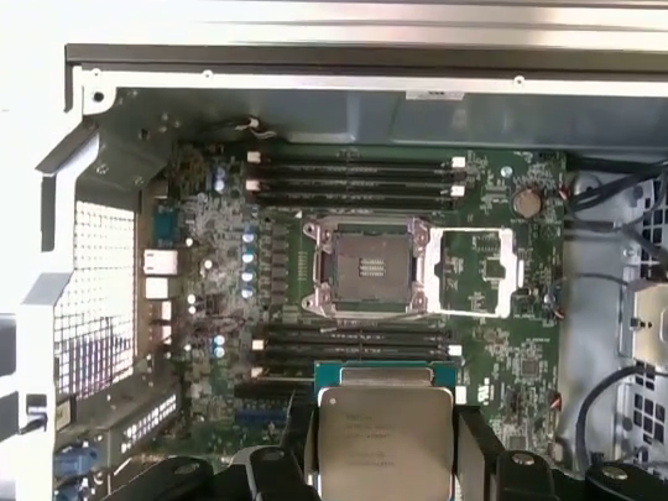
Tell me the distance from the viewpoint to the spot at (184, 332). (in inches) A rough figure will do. ~14 inches
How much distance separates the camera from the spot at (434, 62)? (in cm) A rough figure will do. ~22 centimetres
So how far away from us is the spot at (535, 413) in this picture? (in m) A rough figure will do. ~0.36 metres
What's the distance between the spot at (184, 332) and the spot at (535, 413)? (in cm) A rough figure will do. ~27 centimetres
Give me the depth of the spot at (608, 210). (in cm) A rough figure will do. ~38 centimetres
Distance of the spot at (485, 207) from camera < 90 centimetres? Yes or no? yes
